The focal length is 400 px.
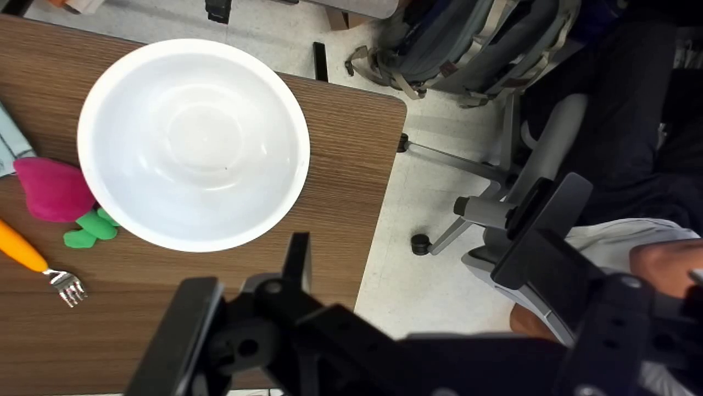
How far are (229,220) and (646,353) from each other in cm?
40.0

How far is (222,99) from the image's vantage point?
16.85 inches

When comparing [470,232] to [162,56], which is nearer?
[162,56]

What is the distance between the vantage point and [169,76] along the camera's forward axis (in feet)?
1.259

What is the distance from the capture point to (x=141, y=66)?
35.1cm

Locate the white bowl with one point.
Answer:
[194,139]

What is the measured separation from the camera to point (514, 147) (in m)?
1.149

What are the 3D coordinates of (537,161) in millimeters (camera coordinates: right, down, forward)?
(395, -79, 855)

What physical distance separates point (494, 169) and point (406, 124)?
0.293m

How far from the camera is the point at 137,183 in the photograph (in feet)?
1.337

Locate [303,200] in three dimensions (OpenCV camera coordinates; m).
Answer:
(-0.059, 0.001, 0.496)

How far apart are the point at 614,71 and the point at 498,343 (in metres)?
0.910

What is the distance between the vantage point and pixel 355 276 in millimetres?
551

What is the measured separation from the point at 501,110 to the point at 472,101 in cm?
11.8

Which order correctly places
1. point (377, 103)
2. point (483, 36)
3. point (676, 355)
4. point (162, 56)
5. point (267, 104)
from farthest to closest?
point (483, 36), point (377, 103), point (267, 104), point (162, 56), point (676, 355)

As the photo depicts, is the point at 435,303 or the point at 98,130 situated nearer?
the point at 98,130

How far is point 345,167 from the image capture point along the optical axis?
1.622 feet

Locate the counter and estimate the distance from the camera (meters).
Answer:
(351,165), 0.496 meters

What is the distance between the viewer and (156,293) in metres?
0.496
